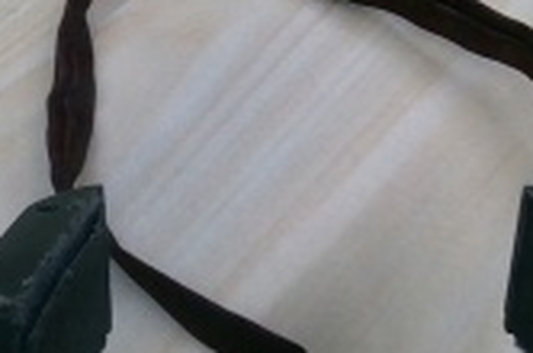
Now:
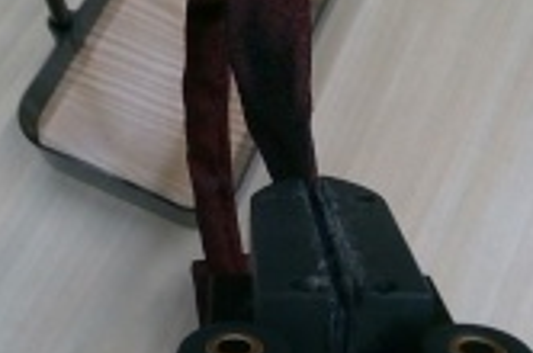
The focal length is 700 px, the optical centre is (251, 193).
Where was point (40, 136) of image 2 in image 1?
out of view
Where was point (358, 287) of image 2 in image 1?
on the gripper
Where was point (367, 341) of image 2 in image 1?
on the gripper
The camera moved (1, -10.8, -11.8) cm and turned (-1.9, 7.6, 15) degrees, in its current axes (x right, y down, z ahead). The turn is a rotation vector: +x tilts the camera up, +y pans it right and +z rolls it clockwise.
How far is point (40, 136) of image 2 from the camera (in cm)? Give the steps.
In image 1: out of view, so can't triangulate
Depth by eye ≈ 30.6 cm
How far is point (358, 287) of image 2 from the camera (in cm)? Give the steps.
In image 1: it moves with the camera, so can't triangulate
Depth by eye ≈ 8.4 cm
